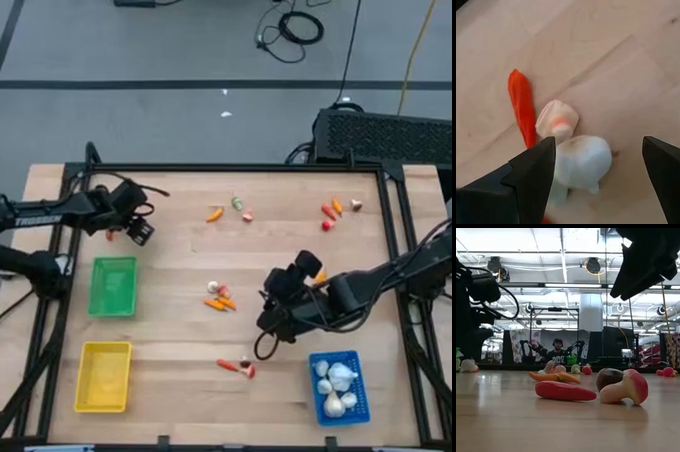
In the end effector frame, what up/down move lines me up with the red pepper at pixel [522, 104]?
up: 1.3 centimeters
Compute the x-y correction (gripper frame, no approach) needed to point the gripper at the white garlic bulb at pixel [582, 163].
left: 0.9 centimeters; down: 1.5 centimeters
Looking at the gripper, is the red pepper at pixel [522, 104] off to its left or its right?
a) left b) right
a) left
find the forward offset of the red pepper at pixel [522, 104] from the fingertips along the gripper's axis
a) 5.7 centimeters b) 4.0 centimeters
b) 4.0 centimeters
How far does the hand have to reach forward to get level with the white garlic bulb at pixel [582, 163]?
0.9 centimeters
